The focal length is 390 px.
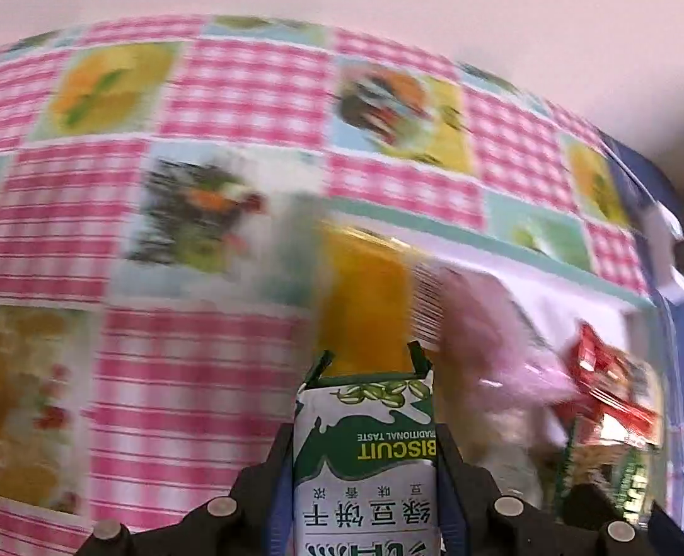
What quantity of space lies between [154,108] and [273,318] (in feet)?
0.627

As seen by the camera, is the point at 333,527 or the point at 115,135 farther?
the point at 115,135

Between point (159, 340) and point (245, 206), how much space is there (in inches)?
3.82

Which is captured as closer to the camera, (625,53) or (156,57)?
(156,57)

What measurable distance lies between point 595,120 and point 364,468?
53.1cm

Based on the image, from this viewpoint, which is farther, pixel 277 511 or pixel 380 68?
pixel 380 68

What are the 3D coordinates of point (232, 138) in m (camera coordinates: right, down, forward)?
(-0.077, -0.101, 0.256)

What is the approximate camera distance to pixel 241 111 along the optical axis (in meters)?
0.266

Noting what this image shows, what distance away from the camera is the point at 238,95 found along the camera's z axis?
0.271 meters

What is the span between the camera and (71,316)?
18.4 centimetres

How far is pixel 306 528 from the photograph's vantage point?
84mm

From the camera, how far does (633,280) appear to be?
31.1 cm

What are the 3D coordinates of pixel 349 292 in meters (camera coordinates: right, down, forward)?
(0.003, 0.007, 0.180)

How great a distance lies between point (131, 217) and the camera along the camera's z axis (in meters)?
0.216

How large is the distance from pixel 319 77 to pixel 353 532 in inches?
12.56

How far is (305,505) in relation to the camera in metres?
0.087

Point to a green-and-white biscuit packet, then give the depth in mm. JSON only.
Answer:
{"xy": [365, 488], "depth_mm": 88}

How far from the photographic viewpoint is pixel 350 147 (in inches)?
10.86
